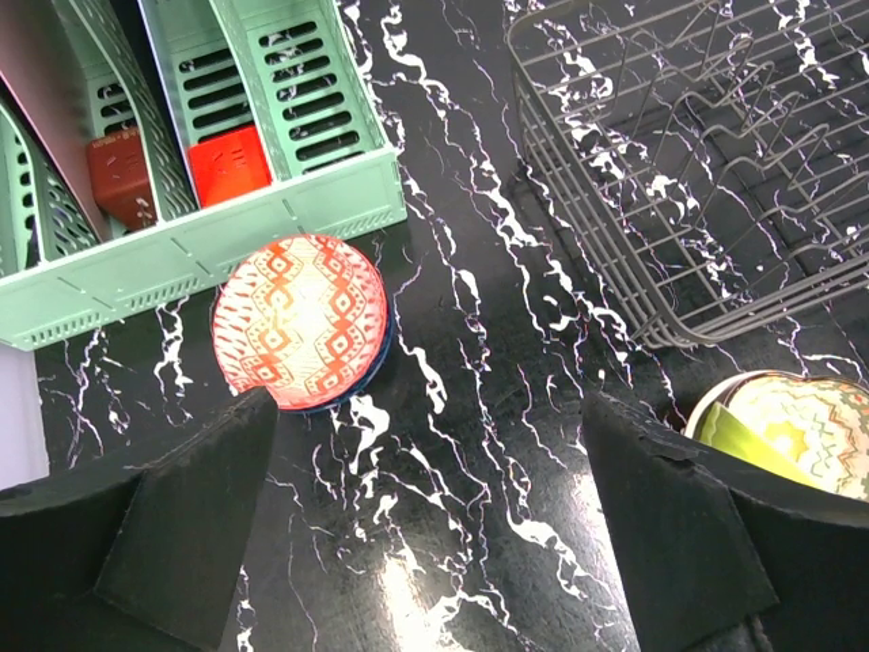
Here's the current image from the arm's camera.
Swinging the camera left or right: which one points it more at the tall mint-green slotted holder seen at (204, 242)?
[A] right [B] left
B
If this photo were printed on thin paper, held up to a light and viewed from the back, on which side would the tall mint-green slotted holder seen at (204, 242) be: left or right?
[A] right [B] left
A
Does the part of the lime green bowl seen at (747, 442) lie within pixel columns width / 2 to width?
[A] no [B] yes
B
